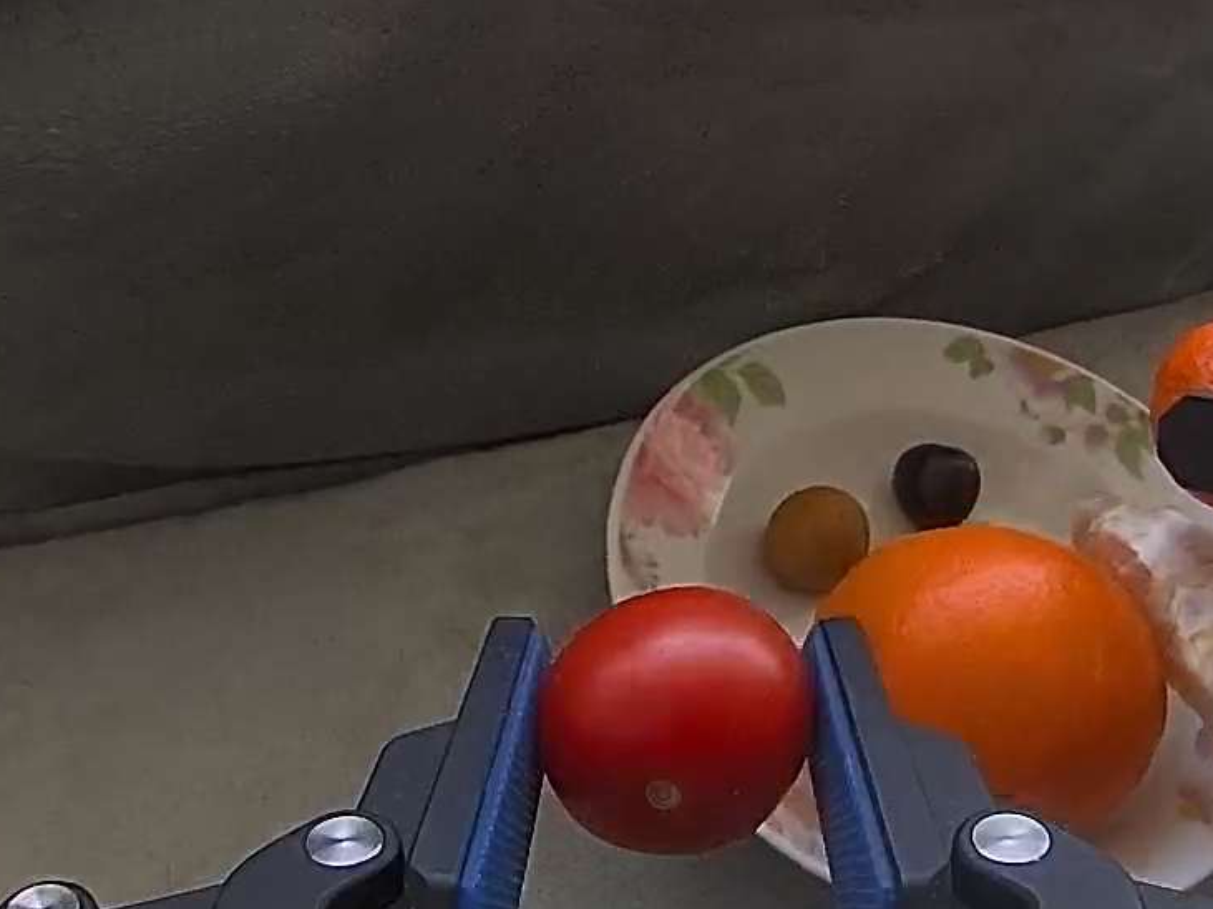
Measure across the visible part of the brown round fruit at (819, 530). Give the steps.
Real span ≈ 2.7 cm
Edges: (774, 576), (854, 497)
Apparent span = √((854 − 774)² + (576 − 497)²) = 112 px
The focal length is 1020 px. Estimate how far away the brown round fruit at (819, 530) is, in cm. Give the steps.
Depth = focal length × real span ÷ apparent span = 1020 × 2.7 ÷ 112 = 24.6 cm
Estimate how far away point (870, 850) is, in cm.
7.8
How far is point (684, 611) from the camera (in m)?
0.108
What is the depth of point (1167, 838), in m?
0.184
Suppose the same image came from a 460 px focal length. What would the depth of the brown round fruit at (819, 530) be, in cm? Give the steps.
Depth = focal length × real span ÷ apparent span = 460 × 2.7 ÷ 112 = 11.1 cm
